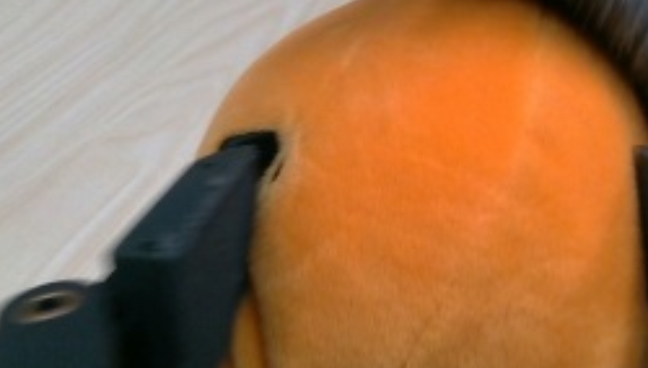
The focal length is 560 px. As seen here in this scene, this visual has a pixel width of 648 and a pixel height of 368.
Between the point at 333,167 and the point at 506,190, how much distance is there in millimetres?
28

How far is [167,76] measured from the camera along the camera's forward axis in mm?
272

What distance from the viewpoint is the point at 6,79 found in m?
0.275

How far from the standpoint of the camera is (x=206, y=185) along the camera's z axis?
3.17 inches

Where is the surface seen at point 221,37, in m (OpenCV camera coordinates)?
(-0.051, -0.075, 0.290)

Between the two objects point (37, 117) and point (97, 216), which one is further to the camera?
point (37, 117)

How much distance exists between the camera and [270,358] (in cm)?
8.1

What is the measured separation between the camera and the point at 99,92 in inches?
10.49

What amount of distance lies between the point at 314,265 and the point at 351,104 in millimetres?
26

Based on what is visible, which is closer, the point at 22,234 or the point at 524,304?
the point at 524,304

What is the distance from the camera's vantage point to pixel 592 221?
78 millimetres

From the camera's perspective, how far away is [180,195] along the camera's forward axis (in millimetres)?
79

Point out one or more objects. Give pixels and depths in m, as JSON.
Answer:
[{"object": "ball", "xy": [441, 224], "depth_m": 0.085}, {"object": "cloth", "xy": [646, 1], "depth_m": 0.087}]

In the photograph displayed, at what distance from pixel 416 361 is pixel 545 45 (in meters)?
0.050

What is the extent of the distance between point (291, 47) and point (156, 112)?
0.548 feet

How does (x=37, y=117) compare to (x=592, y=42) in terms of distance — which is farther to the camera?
(x=37, y=117)

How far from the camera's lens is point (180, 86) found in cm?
26.6

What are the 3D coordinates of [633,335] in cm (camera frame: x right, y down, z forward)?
(4.6, 2.3, 8.0)
